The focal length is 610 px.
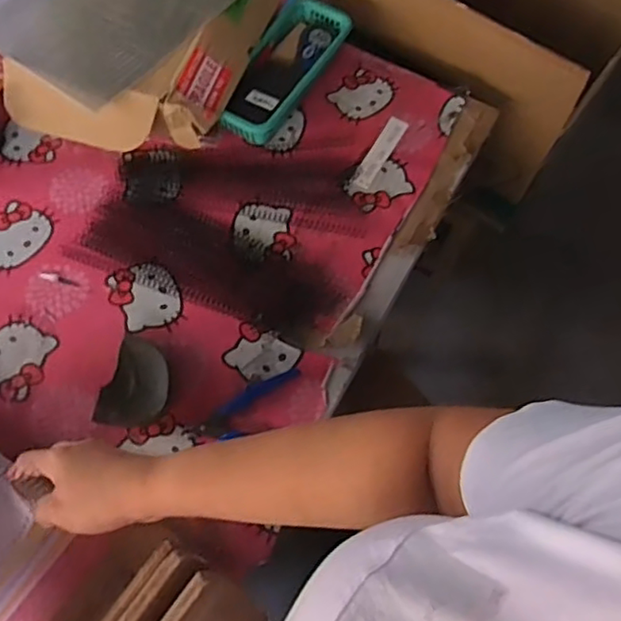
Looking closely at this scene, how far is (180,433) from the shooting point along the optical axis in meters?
0.615

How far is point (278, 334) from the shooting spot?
65.5 centimetres

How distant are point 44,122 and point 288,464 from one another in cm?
51.0

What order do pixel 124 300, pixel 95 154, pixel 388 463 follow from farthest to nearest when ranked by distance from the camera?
pixel 95 154, pixel 124 300, pixel 388 463

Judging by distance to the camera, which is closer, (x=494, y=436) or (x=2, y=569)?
(x=494, y=436)

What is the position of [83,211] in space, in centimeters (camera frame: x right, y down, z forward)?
(-26.1, -11.4, 70.9)

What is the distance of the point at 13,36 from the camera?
2.453ft

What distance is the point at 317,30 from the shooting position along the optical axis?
0.790 m

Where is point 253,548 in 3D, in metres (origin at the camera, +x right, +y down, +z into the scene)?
(-0.052, 0.218, 0.574)

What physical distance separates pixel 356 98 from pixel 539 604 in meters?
0.677

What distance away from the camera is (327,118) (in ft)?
2.542

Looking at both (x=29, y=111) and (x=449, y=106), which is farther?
(x=449, y=106)

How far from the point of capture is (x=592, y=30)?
914mm

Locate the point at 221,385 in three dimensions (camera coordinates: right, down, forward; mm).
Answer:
(-91, 76, 636)

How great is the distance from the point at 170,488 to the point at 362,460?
145 millimetres

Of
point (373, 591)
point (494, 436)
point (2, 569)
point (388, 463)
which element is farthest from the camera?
point (2, 569)

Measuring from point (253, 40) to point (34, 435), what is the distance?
51.3cm

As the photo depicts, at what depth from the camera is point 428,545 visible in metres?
0.295

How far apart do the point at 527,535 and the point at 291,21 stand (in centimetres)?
72.7

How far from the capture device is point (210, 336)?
2.152ft

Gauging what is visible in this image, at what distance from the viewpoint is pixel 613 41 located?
0.894 metres

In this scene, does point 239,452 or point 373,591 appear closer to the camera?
point 373,591

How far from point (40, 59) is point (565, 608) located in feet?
2.592
